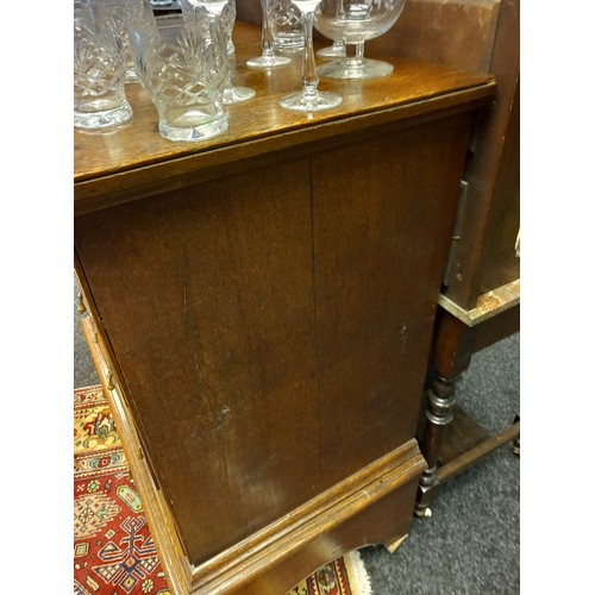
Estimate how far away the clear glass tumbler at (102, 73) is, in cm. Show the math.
Endpoints: (91, 0), (91, 131)
Physical size ≈ 12.4 cm
Apparent size = 131 - 0 = 131 px
Focal length ≈ 490 px
Depth = focal length * physical size / apparent size = 490 * 12.4 / 131 = 46.4 cm
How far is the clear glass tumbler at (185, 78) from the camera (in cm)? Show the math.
Endpoints: (180, 16), (179, 141)
Physical size ≈ 10.9 cm
Apparent size = sqrt((180 - 179)^2 + (141 - 16)^2) = 125 px
Depth = focal length * physical size / apparent size = 490 * 10.9 / 125 = 42.7 cm
